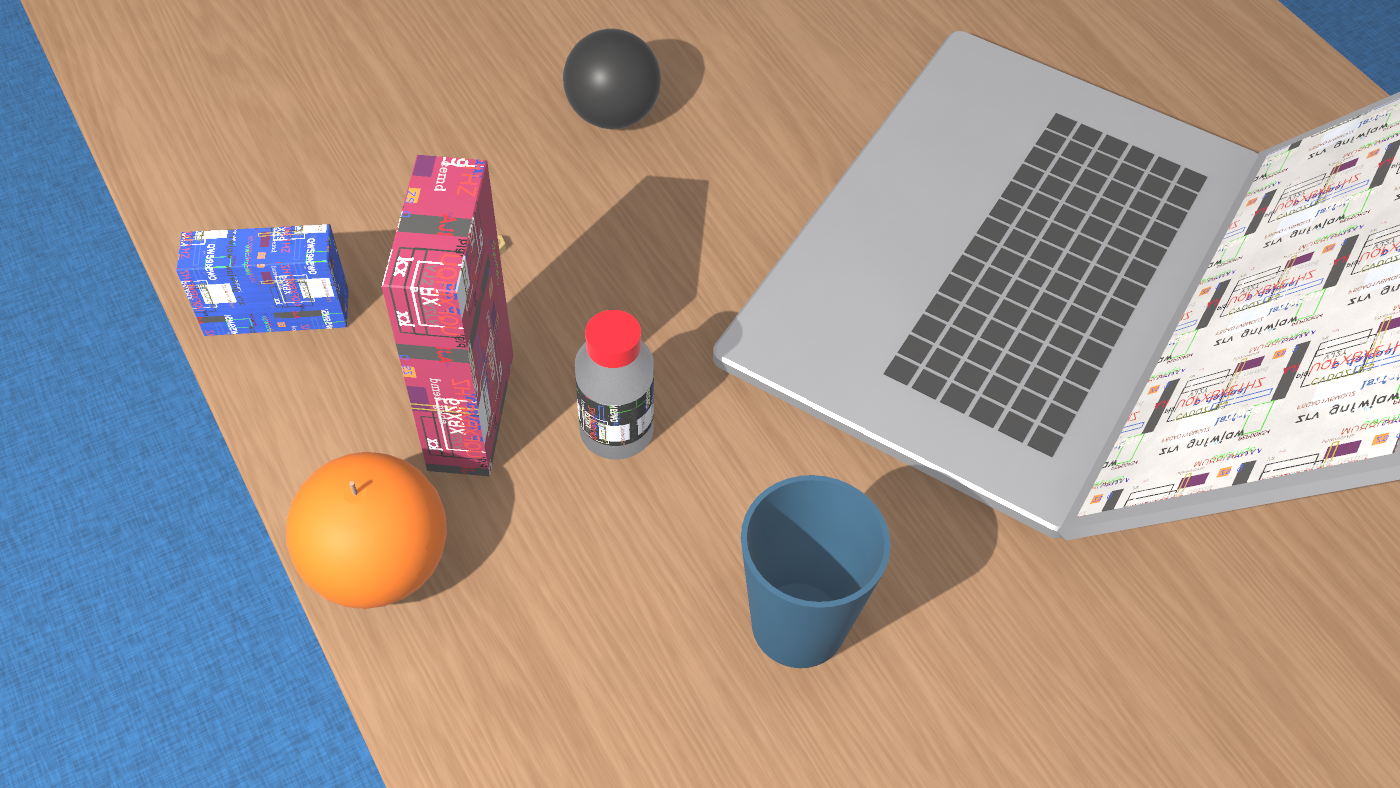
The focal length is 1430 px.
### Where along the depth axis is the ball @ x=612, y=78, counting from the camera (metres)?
Around 0.938 m.

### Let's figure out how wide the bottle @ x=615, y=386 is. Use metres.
I'd say 0.042 m.

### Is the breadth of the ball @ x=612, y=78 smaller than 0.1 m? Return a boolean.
True

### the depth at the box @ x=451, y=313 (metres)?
Its depth is about 0.702 m.

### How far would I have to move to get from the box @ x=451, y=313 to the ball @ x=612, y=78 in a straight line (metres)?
Straight line: 0.297 m.

